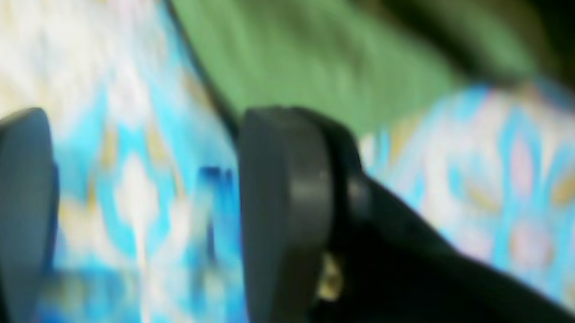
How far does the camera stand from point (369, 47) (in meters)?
0.171

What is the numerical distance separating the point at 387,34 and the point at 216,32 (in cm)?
5.0

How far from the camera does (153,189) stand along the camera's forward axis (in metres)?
0.154

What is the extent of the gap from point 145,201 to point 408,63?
3.47 inches

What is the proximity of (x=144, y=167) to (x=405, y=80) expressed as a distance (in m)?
0.082

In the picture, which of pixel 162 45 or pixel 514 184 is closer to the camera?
pixel 162 45

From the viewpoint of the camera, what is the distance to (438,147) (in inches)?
7.36

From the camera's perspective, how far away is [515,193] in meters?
0.193

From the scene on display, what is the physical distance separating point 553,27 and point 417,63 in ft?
0.130

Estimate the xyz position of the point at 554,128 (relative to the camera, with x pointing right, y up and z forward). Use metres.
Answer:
(0.084, 0.010, 0.201)

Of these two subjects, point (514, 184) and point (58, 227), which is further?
point (514, 184)

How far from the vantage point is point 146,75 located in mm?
158

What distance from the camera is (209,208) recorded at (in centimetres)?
15.9

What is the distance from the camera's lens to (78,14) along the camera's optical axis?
15.3 centimetres

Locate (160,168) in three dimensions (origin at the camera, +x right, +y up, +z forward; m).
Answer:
(-0.037, -0.002, 0.156)

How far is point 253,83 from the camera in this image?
0.532ft

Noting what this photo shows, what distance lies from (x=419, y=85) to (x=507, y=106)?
3.7 cm

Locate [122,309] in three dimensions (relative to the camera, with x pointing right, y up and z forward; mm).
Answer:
(-46, -42, 147)

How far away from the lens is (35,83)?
0.146 metres

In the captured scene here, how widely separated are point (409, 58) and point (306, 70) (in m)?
0.031
